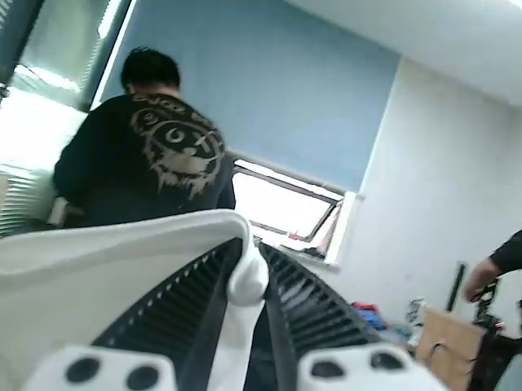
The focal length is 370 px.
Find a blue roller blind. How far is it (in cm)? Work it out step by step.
Location: (294, 87)
Edges: (128, 28), (380, 119)
Apparent size = √((380 - 128)² + (119 - 28)²) = 268 px
True size ≈ 139.3 cm
Depth = focal length · true size / apparent size = 370 · 139.3 / 268 = 192.3 cm
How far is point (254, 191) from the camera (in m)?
1.902
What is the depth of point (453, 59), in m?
2.067
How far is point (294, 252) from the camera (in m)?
1.946
